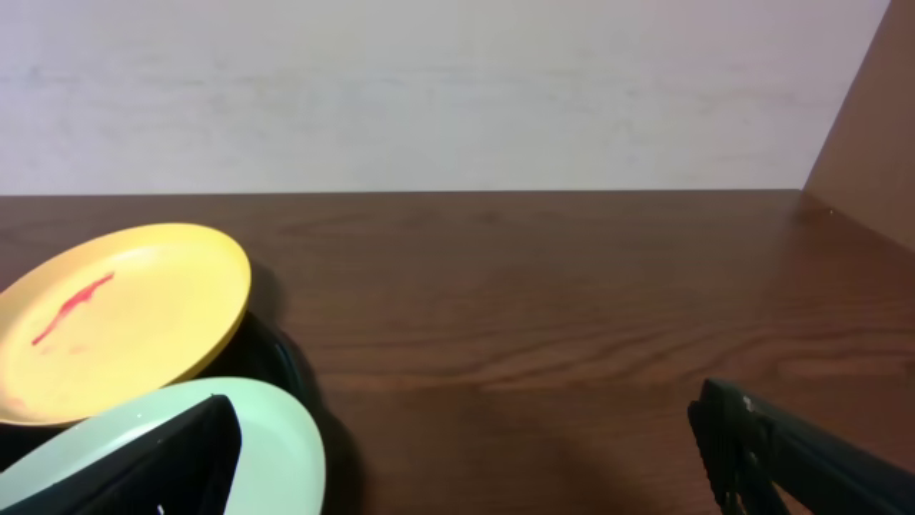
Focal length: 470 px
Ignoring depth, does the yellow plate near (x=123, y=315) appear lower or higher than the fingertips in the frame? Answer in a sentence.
In the frame, the yellow plate near (x=123, y=315) appears higher than the fingertips.
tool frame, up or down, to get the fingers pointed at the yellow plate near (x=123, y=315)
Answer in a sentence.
To aim directly at the yellow plate near (x=123, y=315), the end effector must shift, in its own frame, down.
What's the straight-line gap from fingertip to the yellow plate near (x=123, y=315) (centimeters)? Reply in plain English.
Distance from the fingertips to the yellow plate near (x=123, y=315): 34.9 cm.
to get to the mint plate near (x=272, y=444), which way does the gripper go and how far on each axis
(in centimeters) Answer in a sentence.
To bring the fingertips to the mint plate near (x=272, y=444), the gripper must move 10.0 cm left, 12.9 cm down and 11.5 cm forward.
